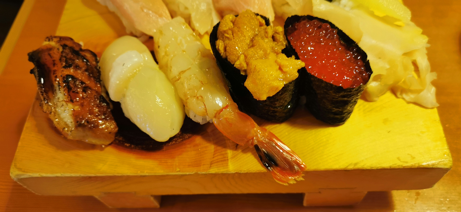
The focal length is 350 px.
<question>Roughly how long would you say the nori seaweed wrap seen at (323, 91) is? Use metres.</question>
<answer>0.059</answer>
<question>The scallop nigiri seen at (141, 88) — how wide is it in reality? Use metres.</question>
<answer>0.030</answer>
<question>length the seared fish nigiri seen at (72, 90) please
Use metres.</question>
<answer>0.069</answer>
<question>width check, the seared fish nigiri seen at (72, 90) vs 0.067 meters: is it wider</question>
<answer>No.</answer>
<question>the nori seaweed wrap seen at (323, 91) how wide
Use metres.</question>
<answer>0.038</answer>
<question>What does the shrimp nigiri seen at (217, 98) measure lengthwise? Use metres.</question>
<answer>0.112</answer>
<question>i need the depth for the seared fish nigiri seen at (72, 90)
Use metres.</question>
<answer>0.198</answer>
<question>So how long's the wooden board edge? Use metres.</question>
<answer>0.245</answer>
